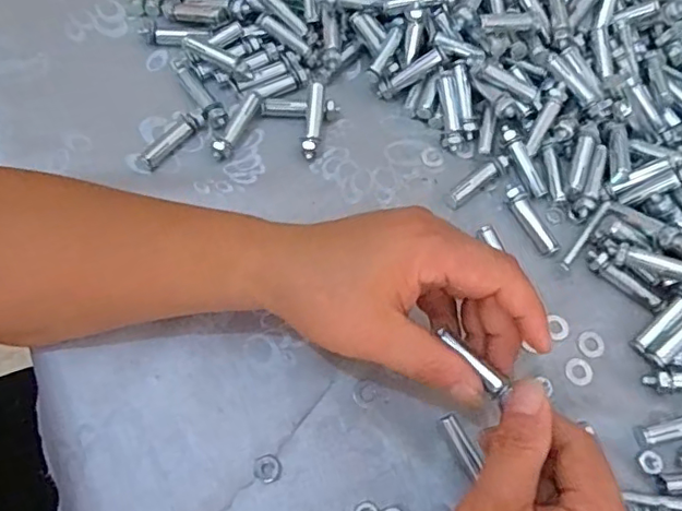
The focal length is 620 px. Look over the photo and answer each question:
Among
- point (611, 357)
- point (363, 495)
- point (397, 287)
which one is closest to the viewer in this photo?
point (397, 287)

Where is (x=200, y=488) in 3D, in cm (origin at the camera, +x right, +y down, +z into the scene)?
(-7.6, 12.6, 33.7)

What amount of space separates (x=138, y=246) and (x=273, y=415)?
124mm

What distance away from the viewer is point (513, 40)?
0.437 m

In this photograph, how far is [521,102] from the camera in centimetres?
43.4

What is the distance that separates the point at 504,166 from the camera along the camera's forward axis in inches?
16.66

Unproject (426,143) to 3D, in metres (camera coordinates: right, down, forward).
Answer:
(0.060, -0.080, 0.439)

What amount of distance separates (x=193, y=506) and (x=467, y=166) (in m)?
0.274

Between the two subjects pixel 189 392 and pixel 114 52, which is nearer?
pixel 189 392

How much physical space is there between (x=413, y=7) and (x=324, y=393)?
0.273 meters

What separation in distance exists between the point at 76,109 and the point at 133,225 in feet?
0.522

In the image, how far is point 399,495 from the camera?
0.343 m

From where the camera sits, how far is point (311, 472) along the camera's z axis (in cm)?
34.3

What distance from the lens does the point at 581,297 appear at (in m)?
0.402

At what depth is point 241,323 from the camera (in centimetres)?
37.3

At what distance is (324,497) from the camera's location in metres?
0.339

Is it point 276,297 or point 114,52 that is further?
point 114,52

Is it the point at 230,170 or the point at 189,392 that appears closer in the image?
the point at 189,392

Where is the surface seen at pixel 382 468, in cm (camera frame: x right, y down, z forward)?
(2.3, 11.9, 34.9)

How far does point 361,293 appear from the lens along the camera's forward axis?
0.943 ft

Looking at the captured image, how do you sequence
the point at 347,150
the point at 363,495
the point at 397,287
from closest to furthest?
the point at 397,287 → the point at 363,495 → the point at 347,150

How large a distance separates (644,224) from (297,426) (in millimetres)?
257

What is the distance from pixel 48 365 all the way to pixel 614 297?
0.349m
